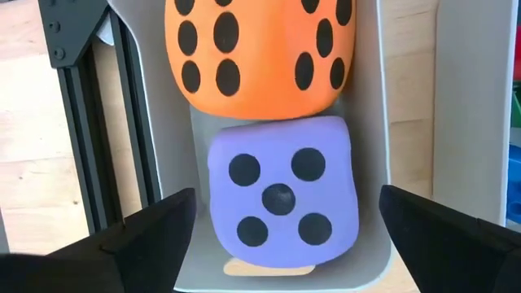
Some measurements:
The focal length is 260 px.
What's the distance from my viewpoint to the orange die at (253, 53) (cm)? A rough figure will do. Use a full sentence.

Relative to the camera, the orange die at (253, 53) sits at a depth of 11 centimetres.

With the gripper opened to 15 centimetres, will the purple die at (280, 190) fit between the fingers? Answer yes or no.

Yes.

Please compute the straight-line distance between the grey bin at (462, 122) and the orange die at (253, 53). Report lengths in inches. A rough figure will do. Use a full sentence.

Taking depth into account, the grey bin at (462, 122) and the orange die at (253, 53) are 5 inches apart.

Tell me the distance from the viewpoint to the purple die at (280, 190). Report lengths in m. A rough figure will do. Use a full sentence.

The depth of the purple die at (280, 190) is 0.13 metres.

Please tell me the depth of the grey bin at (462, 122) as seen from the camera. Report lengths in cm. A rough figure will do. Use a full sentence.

Measured from the camera, the grey bin at (462, 122) is 15 centimetres away.

